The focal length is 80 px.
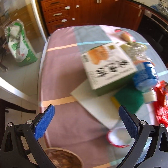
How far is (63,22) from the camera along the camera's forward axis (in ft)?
3.157

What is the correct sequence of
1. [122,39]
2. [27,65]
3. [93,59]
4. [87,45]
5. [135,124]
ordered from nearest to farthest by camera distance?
[135,124] < [93,59] < [87,45] < [122,39] < [27,65]

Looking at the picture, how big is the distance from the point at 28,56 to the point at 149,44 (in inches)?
46.95

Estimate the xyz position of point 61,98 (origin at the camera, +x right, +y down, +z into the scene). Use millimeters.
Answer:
(-57, 38, 198)

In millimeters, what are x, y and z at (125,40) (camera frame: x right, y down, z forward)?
(203, -211, 306)

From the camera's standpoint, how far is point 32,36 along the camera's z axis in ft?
2.320

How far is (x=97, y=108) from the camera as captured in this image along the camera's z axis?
0.184 meters

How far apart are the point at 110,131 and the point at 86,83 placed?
13.7 centimetres

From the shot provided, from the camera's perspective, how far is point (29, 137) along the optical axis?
0.144 ft

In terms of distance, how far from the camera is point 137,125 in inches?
2.32

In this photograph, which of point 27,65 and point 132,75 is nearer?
point 132,75

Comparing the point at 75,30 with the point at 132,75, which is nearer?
the point at 132,75

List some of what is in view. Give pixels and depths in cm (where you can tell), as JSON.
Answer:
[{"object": "white board", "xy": [95, 107], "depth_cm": 18.5}, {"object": "brown bowl", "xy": [62, 159]}, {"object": "red-rimmed lid", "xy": [118, 138], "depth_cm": 14.6}]

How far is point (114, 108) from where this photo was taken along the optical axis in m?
0.182

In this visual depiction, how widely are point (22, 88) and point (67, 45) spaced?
85.0 cm

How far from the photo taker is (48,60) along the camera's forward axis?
0.253 m

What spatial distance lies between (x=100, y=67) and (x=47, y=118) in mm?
130

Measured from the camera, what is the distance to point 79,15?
89.1 cm
